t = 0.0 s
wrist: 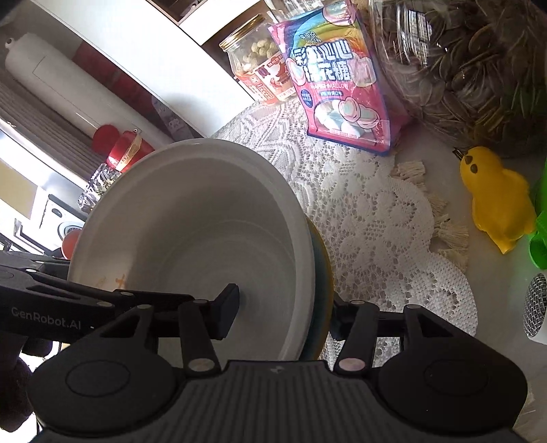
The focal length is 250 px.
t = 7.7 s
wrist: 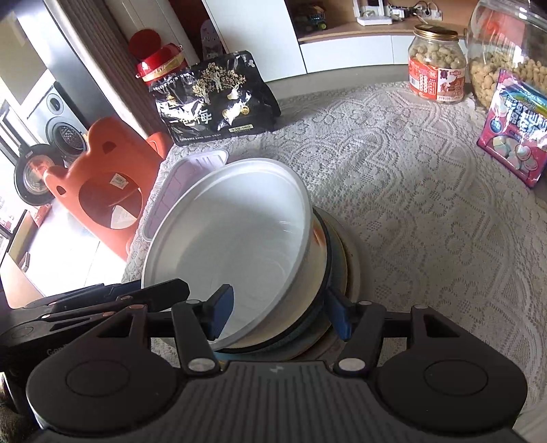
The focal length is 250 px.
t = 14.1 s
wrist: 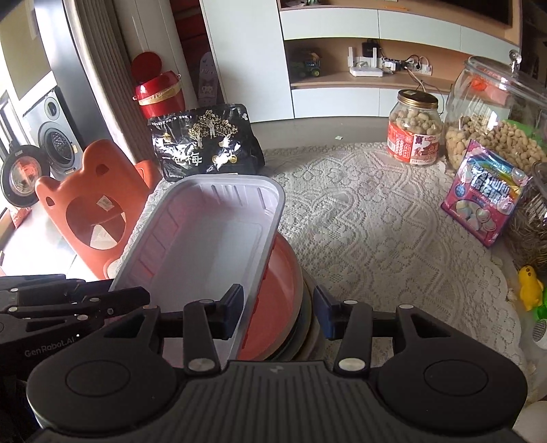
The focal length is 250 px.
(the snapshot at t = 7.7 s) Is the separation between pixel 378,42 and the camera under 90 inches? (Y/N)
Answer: Y
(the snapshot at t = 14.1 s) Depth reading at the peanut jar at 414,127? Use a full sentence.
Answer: The peanut jar at 414,127 appears at a camera distance of 17 inches.
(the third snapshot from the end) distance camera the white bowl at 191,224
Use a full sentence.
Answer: The camera is separated from the white bowl at 191,224 by 6 inches.
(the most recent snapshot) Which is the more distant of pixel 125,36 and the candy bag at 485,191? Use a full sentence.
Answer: Comparing the candy bag at 485,191 and pixel 125,36, the more distant object is pixel 125,36.
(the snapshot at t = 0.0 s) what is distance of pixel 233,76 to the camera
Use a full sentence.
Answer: The range from the camera to pixel 233,76 is 54 inches.
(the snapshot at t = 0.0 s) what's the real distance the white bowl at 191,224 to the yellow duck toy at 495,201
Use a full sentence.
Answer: The white bowl at 191,224 and the yellow duck toy at 495,201 are 7 inches apart.
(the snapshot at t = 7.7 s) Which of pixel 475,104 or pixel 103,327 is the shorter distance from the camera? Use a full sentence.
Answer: Pixel 475,104 and pixel 103,327 differ in depth, and the closer of them is pixel 103,327.
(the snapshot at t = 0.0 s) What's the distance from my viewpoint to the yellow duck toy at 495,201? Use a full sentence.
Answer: The range from the camera to the yellow duck toy at 495,201 is 4 inches.
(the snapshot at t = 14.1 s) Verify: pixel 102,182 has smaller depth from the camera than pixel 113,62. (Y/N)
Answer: Y
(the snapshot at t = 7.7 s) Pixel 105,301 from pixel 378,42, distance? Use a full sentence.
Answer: Pixel 105,301 and pixel 378,42 are 68 inches apart.
